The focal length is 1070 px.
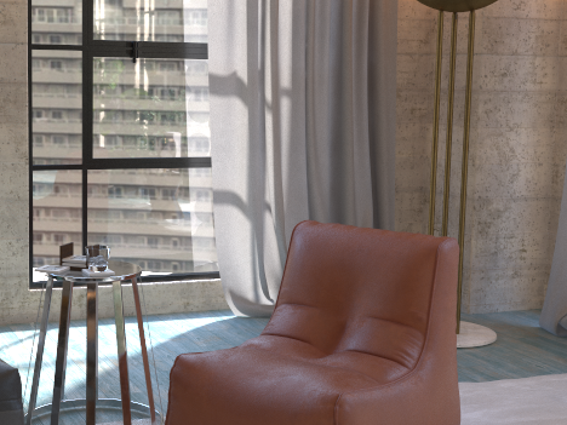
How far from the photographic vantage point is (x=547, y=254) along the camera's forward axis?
6.27 metres

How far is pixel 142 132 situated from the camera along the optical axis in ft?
19.0

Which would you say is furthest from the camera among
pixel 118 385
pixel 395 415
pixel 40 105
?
pixel 40 105

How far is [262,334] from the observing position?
13.2 ft

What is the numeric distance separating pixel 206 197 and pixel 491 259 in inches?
64.6

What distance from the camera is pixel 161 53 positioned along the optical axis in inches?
227

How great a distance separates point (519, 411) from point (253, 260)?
1944mm

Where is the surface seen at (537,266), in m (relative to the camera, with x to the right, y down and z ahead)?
(1.46, 0.31, 6.26)

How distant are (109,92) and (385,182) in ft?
5.25

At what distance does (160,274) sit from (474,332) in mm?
1719

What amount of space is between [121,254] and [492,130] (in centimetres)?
215

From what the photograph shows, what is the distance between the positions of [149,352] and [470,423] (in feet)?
5.33

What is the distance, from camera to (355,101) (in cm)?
601

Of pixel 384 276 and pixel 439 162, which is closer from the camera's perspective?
pixel 384 276

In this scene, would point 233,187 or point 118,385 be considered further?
point 233,187

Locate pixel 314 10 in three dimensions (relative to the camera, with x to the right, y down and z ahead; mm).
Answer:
(165, -1097, 5845)

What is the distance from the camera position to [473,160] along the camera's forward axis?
237 inches

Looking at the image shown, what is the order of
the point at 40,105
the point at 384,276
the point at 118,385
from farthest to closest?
the point at 40,105 → the point at 118,385 → the point at 384,276

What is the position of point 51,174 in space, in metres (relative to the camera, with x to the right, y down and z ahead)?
(-1.22, -0.20, 5.60)

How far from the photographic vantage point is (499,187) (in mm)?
6075

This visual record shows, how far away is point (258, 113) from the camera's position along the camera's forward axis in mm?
5767

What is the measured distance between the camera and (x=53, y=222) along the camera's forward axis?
5636mm

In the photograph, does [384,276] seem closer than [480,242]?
Yes
